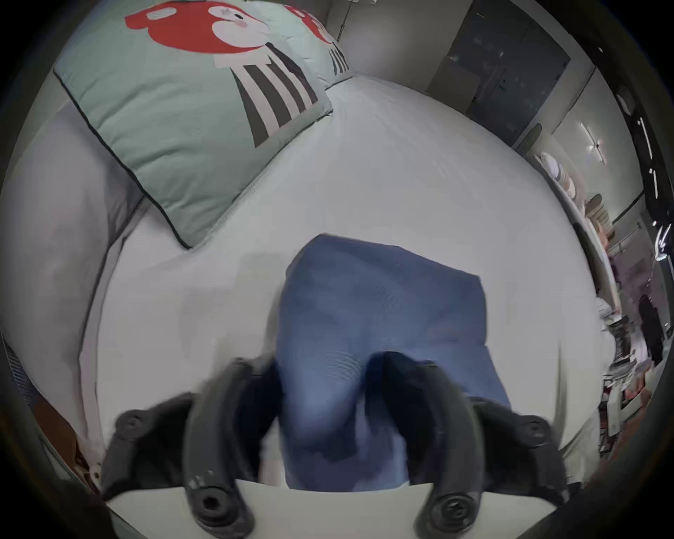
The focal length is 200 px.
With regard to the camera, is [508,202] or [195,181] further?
[508,202]

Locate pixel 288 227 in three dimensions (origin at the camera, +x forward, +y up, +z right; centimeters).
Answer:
(20.9, 4.5, -5.3)

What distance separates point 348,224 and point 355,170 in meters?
0.108

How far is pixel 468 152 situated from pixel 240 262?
0.640 metres

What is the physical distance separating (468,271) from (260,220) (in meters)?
0.271

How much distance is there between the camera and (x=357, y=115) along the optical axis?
1.251 feet

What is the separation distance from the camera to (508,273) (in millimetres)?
253

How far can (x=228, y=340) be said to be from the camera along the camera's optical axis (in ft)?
0.488

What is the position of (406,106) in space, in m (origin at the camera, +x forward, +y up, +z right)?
(0.511, 0.562, 0.237)

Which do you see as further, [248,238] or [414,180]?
[414,180]

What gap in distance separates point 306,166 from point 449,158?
351 mm

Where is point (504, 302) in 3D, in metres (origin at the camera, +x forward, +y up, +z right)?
(0.227, -0.050, 0.249)

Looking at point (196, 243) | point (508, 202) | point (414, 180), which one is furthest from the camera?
point (508, 202)

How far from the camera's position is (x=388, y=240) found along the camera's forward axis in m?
0.229

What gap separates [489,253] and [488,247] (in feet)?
0.041

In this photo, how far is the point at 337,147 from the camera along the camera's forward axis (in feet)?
0.967

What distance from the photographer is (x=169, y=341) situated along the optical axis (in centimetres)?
13.3

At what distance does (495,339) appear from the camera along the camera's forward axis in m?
0.199

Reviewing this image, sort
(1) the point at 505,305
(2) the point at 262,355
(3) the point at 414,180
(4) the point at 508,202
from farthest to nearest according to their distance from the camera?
(4) the point at 508,202
(3) the point at 414,180
(1) the point at 505,305
(2) the point at 262,355

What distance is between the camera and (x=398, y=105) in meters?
0.496

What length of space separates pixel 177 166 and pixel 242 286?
13.8cm

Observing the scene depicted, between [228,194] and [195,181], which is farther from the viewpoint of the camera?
[228,194]

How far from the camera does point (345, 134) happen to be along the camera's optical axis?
321mm
